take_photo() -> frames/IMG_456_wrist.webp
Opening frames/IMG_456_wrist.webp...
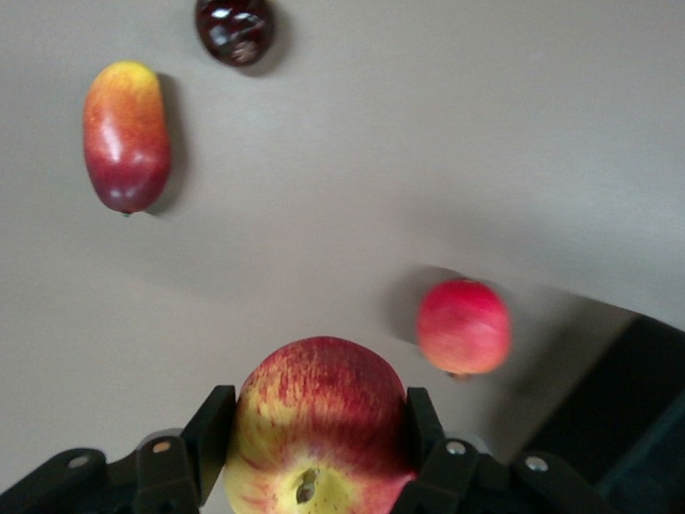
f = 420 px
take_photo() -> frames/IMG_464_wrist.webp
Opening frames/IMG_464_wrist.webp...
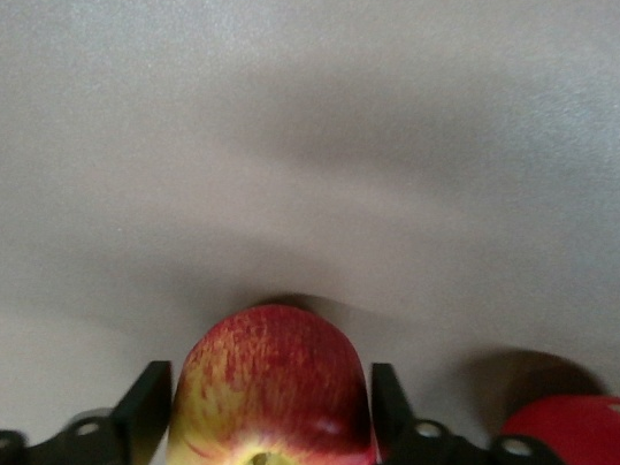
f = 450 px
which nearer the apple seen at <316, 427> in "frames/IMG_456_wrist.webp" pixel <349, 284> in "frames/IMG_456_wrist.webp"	the apple seen at <316, 427> in "frames/IMG_456_wrist.webp"
